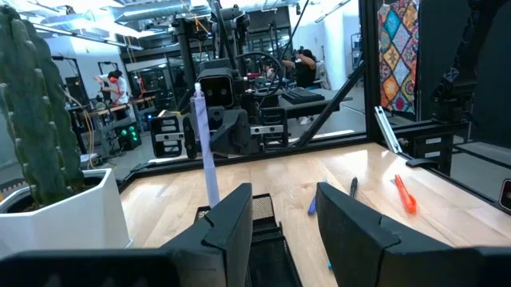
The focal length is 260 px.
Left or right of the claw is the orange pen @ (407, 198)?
Right
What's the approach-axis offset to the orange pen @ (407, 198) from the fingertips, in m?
0.282 m
